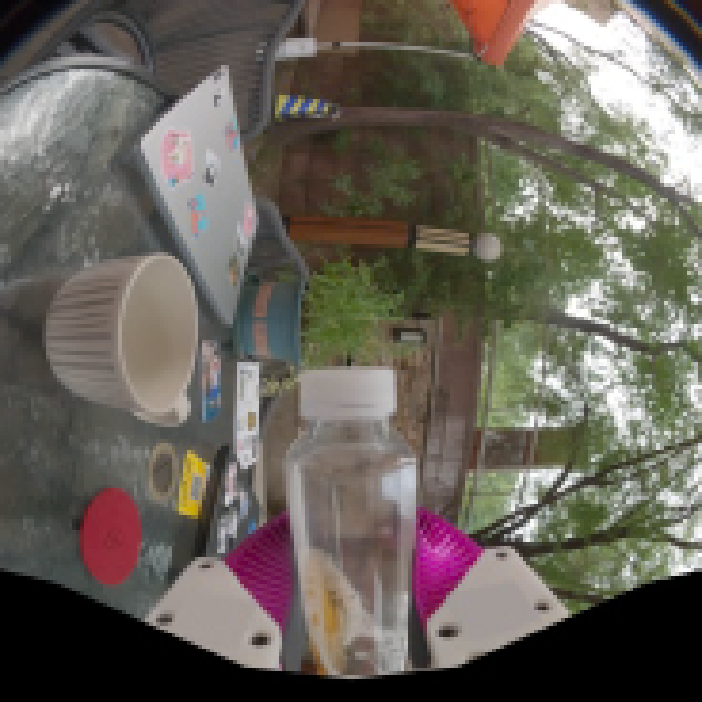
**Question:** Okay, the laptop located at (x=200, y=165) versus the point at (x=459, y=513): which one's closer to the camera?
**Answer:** the laptop located at (x=200, y=165)

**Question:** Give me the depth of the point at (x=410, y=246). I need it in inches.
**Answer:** 96.6 inches

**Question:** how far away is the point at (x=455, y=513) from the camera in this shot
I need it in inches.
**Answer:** 127.9 inches

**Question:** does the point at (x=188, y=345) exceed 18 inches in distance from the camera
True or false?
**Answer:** false

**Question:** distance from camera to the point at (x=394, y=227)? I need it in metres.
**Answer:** 2.409 metres

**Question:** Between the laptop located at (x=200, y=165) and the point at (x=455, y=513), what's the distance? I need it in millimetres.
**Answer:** 3797 millimetres

